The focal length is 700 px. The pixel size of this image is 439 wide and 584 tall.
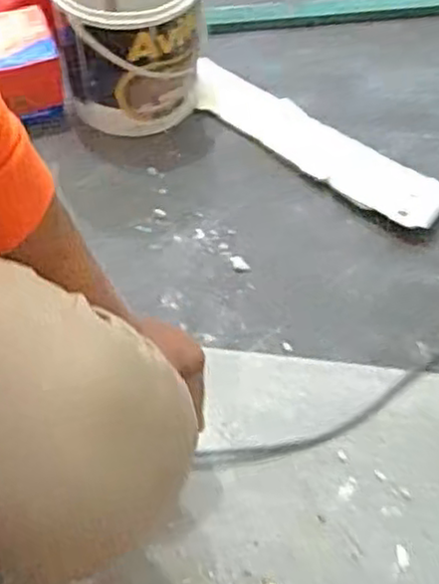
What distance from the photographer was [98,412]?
337mm

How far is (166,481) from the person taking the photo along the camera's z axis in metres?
0.344

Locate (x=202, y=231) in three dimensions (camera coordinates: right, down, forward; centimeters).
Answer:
(-2.1, -7.4, 84.8)

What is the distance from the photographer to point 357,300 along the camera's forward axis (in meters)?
0.822

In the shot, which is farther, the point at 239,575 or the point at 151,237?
the point at 151,237

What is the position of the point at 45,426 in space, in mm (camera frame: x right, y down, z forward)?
(-83, 64, 335)

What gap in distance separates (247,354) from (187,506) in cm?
17.8

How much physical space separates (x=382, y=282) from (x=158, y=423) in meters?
0.547

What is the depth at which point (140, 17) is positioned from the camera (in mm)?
757

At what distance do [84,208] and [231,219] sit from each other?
0.594ft

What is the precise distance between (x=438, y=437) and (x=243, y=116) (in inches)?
18.60

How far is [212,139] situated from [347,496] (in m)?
0.477

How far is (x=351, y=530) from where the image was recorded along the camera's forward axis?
2.245 feet

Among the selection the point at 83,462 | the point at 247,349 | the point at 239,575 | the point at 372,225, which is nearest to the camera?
the point at 83,462

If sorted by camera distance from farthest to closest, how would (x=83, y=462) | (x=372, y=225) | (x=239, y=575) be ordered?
(x=372, y=225) > (x=239, y=575) > (x=83, y=462)

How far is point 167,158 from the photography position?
0.903 meters

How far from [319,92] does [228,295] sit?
36.7 centimetres

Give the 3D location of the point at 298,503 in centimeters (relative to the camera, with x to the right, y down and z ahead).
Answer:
(7.5, 20.5, 69.2)

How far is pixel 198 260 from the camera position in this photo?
2.718ft

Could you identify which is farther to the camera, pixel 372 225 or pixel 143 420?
pixel 372 225

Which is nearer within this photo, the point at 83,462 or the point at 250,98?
the point at 83,462

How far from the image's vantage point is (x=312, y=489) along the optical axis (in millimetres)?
701

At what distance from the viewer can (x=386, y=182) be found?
86.9 centimetres
